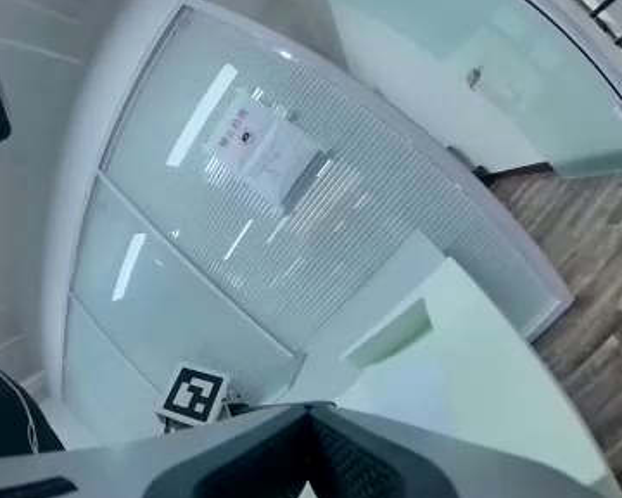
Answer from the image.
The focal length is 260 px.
**Question:** From this vantage point, how far off is the spot at x=90, y=332? No need to be exact.
**Answer:** 1.76 m

**Question:** Range to the spot at x=253, y=189? No need to be exact.
**Answer:** 1.16 m

**Question:** Tell me the distance from the camera to the spot at x=99, y=305. No need to be exact.
**Answer:** 1.65 m

**Question:** Which is at a greater distance from the camera, the spot at x=145, y=265 or the spot at x=182, y=95?
**Answer:** the spot at x=145, y=265

**Question:** Let me know whether the spot at x=237, y=92 is farther from the camera than 1.7 m.
**Answer:** no

**Question:** Measure how far the spot at x=356, y=365 and the spot at x=253, y=189 are from each other. No need to be exact.
**Answer:** 0.94 m

**Question:** Could you estimate how far the spot at x=356, y=365 is from the camera? No need to be exact.
**Answer:** 0.41 m

**Question:** How far is the spot at x=99, y=305 located from the spot at x=237, y=92? No need to be exact.
**Answer:** 1.77 m

